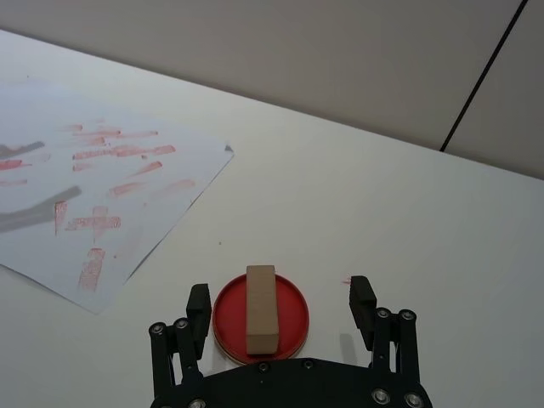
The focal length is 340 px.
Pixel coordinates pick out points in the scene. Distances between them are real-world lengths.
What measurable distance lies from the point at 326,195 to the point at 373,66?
15.2cm

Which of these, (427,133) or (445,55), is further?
(427,133)

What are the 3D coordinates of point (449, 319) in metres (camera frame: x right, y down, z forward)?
(0.129, 0.084, 0.241)

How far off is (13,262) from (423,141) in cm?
41.2

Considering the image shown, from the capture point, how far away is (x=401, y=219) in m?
0.31

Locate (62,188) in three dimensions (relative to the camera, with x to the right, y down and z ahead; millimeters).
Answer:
(-188, -14, 299)

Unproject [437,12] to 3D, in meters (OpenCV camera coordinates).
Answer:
(0.150, -0.174, 0.300)

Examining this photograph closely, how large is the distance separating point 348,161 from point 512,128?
173mm

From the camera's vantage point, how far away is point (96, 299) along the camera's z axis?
23.1 centimetres

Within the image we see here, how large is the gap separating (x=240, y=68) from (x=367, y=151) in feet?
0.60

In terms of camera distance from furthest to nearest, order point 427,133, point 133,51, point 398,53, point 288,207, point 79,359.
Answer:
point 133,51, point 427,133, point 398,53, point 288,207, point 79,359

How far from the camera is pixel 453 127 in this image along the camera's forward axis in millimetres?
365

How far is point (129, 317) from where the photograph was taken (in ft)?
0.74

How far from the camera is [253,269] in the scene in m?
0.22

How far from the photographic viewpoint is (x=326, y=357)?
21.6 cm

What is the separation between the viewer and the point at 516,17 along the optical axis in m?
0.28

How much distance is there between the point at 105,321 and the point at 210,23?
0.33 metres

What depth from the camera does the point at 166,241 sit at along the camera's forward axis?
269 millimetres

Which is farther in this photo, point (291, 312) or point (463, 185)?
point (463, 185)

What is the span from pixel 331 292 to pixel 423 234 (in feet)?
0.36

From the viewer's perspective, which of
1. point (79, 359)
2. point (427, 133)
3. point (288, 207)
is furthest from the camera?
point (427, 133)

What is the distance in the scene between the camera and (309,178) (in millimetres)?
335
